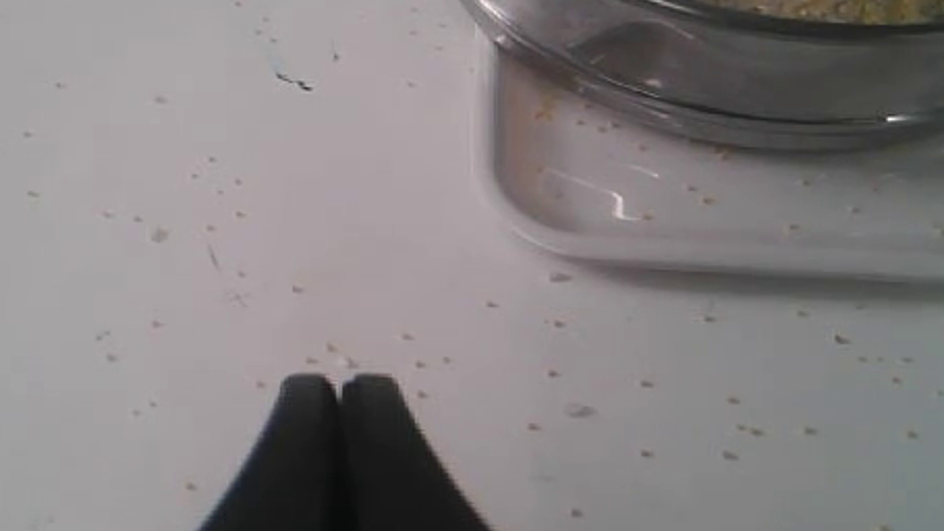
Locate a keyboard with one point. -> Not in view.
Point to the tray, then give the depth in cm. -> x=700, y=214, 27.3 cm
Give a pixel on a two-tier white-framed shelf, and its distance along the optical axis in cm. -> Not in the image.
